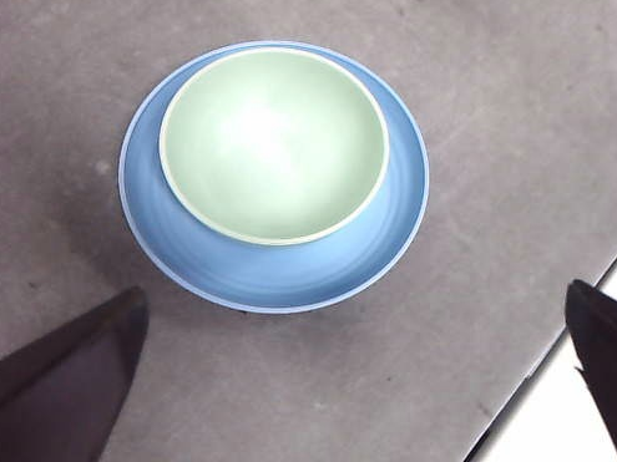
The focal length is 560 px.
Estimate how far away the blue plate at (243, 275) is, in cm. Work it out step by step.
True size ≈ 20.0 cm
Edges: (119, 176), (428, 176)
Apparent size = 428 − 119 = 309 px
Depth = focal length × true size / apparent size = 560 × 20.0 / 309 = 36.2 cm
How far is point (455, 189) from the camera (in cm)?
41.3
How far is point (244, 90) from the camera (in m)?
0.396
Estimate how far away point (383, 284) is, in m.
0.373
